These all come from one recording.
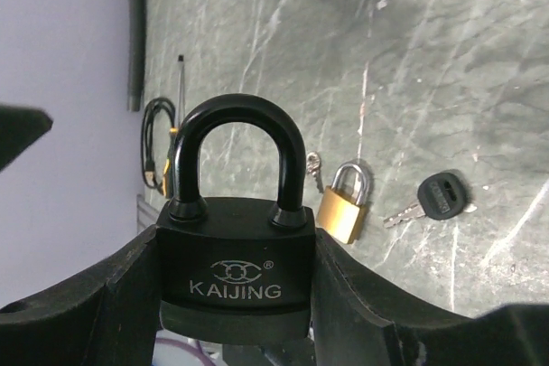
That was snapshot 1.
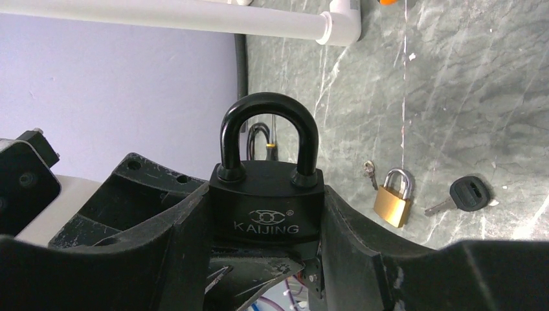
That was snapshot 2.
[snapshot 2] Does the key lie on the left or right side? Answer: right
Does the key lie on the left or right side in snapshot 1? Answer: right
